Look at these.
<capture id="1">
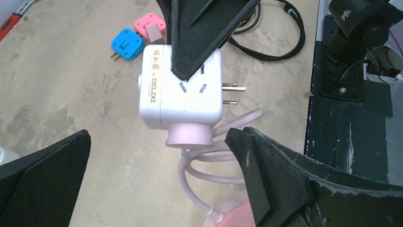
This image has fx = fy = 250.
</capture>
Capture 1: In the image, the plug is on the left.
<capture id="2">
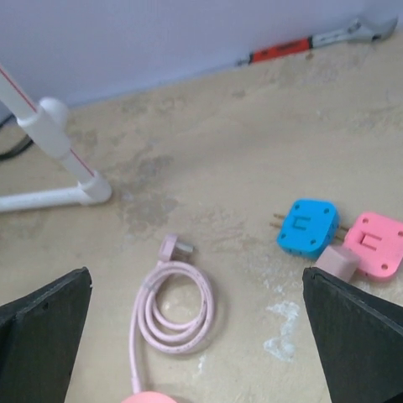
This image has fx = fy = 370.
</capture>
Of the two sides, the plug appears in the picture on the right.
